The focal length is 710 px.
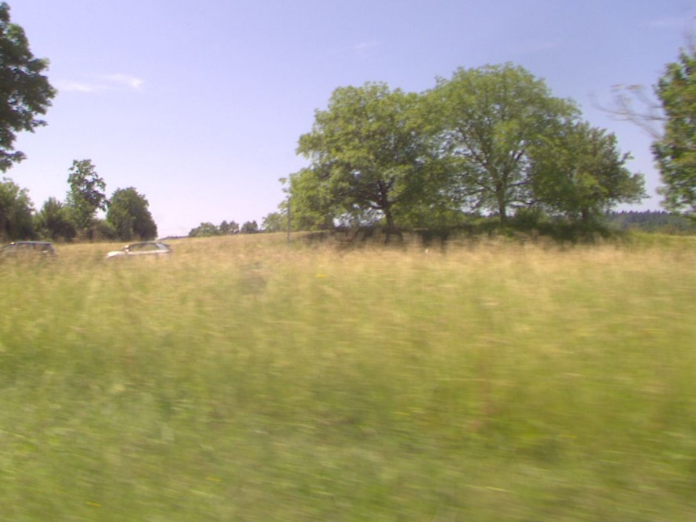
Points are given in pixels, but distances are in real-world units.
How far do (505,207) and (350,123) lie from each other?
528 inches

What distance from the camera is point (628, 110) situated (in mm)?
10653

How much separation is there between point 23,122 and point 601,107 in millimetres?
20829

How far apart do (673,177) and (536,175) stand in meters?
27.6

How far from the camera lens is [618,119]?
1094cm

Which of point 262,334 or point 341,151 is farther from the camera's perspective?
point 341,151

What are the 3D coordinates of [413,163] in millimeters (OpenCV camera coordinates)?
(4789, -7049, 54609)

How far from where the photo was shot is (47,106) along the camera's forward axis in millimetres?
26873

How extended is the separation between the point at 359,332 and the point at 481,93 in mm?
51854

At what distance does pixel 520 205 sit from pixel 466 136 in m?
7.12

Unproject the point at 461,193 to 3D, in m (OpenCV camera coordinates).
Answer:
(8.92, -5.26, 59.42)

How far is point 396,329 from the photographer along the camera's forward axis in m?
6.73

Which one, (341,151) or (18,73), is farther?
(341,151)

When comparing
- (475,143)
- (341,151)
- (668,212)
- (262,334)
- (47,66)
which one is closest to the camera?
(262,334)

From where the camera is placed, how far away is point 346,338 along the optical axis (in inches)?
230

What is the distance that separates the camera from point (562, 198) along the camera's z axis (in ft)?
201

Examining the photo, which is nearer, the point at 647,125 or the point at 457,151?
the point at 647,125

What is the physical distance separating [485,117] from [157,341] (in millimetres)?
52719

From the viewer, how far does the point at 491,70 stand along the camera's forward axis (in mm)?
57299

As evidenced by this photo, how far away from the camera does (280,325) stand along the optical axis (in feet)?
22.8

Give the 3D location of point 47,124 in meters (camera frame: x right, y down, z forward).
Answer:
(-12.15, -5.30, 27.19)

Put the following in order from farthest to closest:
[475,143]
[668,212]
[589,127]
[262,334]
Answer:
[589,127], [475,143], [668,212], [262,334]

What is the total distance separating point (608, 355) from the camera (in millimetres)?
5977
